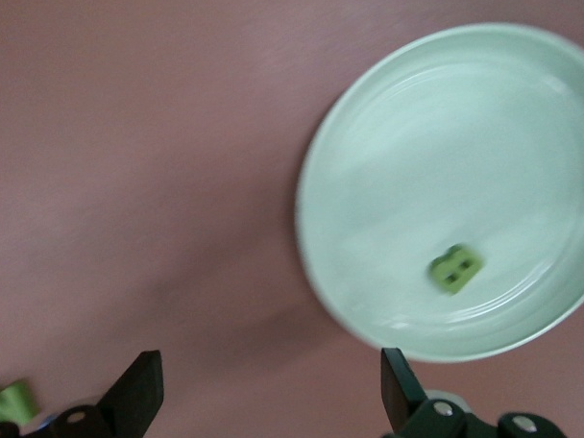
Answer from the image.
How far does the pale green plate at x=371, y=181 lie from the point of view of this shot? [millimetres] 230 mm
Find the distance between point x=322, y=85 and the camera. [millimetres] 219 mm
